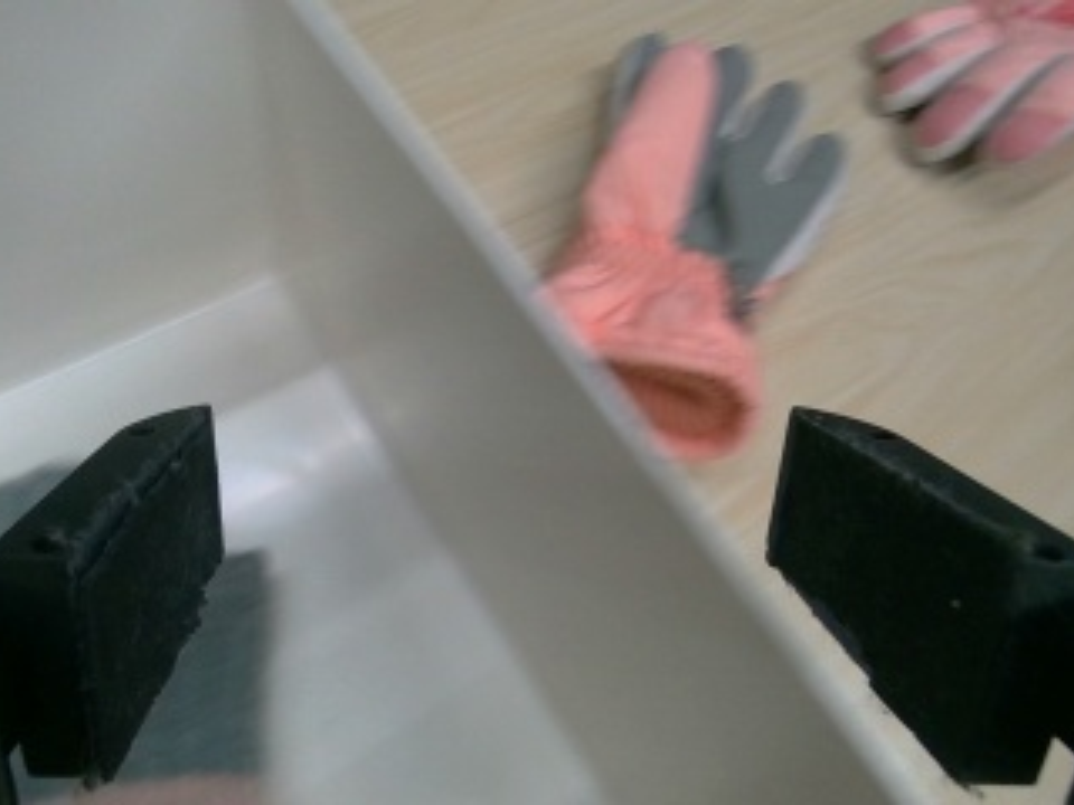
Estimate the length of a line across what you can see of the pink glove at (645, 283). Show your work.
Actual span ≈ 13.3 cm
Edges: (622, 121), (669, 449)
Span in the image = √((669 − 622)² + (449 − 121)²) = 331 px
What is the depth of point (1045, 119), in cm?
34.3
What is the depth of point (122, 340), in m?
0.276
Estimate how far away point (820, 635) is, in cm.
26.8
